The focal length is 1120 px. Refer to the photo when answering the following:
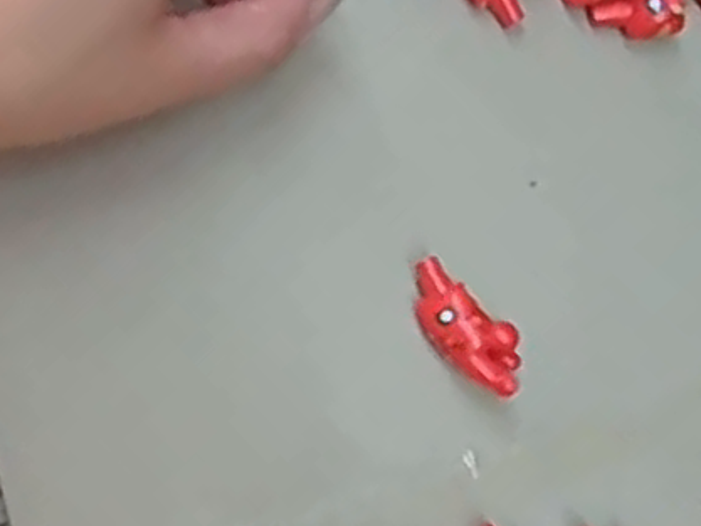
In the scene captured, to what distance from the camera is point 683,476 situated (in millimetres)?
336

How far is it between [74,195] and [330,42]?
0.294 ft

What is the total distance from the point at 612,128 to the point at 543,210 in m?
0.04

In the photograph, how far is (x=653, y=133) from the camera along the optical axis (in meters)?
0.36

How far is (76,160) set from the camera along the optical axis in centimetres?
32.1

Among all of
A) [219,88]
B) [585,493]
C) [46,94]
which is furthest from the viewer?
[585,493]

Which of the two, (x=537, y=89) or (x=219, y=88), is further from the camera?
(x=537, y=89)

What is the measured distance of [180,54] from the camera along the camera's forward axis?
0.929 ft

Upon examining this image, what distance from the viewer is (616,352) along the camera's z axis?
34.0 cm

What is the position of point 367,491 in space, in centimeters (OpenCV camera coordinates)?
(0.4, 6.5, 32.1)

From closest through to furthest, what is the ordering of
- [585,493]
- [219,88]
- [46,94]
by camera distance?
[46,94] → [219,88] → [585,493]

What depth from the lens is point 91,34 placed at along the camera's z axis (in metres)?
0.26

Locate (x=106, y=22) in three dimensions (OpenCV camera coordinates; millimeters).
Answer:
(-58, -57, 261)

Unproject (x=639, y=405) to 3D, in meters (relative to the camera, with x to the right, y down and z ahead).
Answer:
(0.083, 0.041, 0.338)

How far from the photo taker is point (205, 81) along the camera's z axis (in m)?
0.29

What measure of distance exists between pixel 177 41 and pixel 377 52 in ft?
0.27

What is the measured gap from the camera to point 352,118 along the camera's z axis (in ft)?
1.12

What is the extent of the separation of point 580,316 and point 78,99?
0.16m

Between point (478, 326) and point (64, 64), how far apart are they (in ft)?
0.44

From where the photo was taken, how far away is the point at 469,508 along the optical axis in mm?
322

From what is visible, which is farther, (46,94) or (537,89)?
(537,89)

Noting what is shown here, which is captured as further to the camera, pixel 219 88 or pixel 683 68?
pixel 683 68

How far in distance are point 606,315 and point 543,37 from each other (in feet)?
0.29
